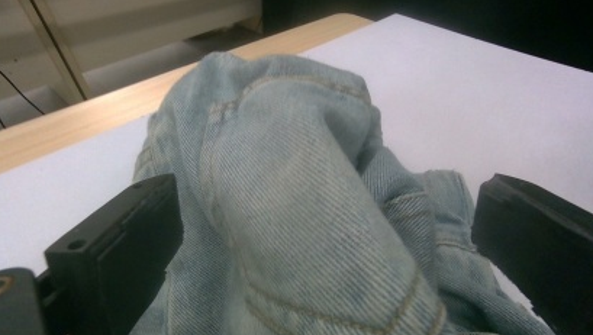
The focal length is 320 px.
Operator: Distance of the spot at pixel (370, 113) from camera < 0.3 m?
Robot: Yes
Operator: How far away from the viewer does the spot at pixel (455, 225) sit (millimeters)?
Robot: About 143 mm
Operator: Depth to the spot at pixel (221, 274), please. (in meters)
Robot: About 0.120 m
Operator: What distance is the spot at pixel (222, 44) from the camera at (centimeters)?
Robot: About 180.4 cm
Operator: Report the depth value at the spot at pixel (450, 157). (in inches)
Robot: About 9.9 in
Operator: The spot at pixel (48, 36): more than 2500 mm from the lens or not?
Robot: No
